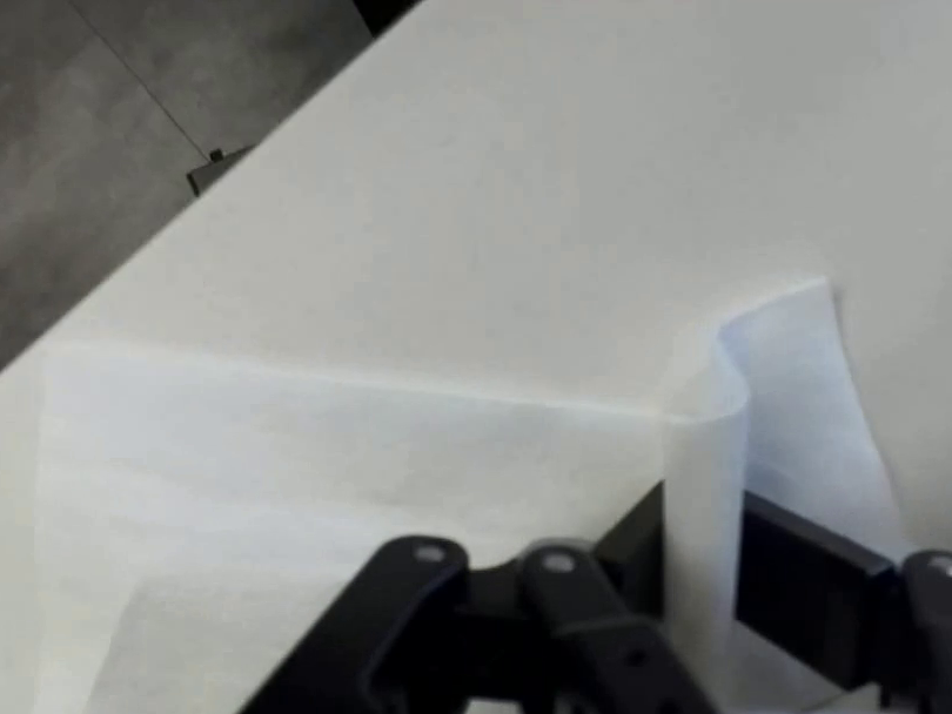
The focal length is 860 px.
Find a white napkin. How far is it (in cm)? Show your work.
Position in the image: (233, 473)
Edge pixels: (36, 547), (889, 488)
Apparent size = √((889 - 36)² + (547 - 488)²) = 855 px
True size ≈ 17.6 cm
Depth = focal length · true size / apparent size = 860 · 17.6 / 855 = 17.7 cm
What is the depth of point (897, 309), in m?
0.171
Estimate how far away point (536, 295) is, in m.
0.172
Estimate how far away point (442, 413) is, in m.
0.174
